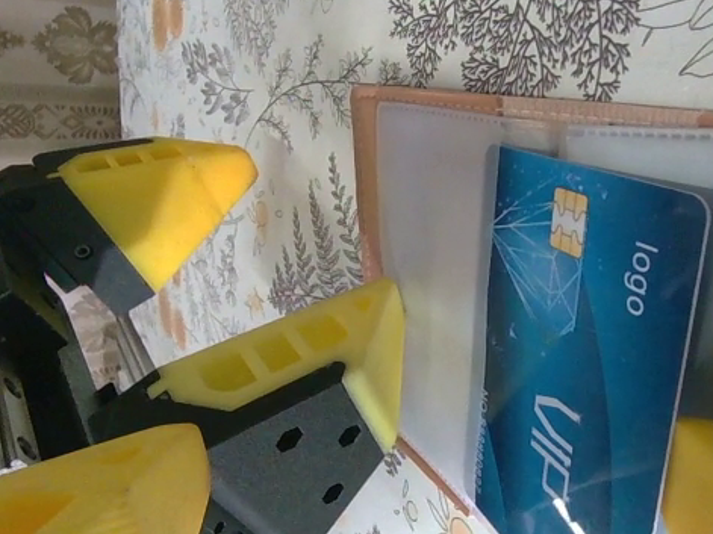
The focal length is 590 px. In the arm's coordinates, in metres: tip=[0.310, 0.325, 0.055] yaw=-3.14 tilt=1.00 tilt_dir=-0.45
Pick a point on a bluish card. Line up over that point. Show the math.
Bluish card: pixel (597, 251)
Going straight down, the gripper lands at: (574, 402)
Gap right in the image ~ 0.005 m
Gap up in the image ~ 0.029 m
Image right, in the arm's axes = (cos(yaw), sin(yaw)) = (cos(-3.14), sin(-3.14)) = (-1.000, -0.002)
Image up, in the arm's axes = (-sin(yaw), cos(yaw)) = (0.002, -1.000)
Move = gap right * image right + gap up * image up = 0.005 * (-1.000, -0.002) + 0.029 * (0.002, -1.000) = (-0.005, -0.029) m
Target = tip + move = (0.310, 0.325) + (-0.005, -0.029) = (0.305, 0.296) m
Length of the move = sqrt((-0.005)**2 + (-0.029)**2) = 0.029 m
Lined up before the move (within 0.02 m)? 0.029 >= 0.02, so no
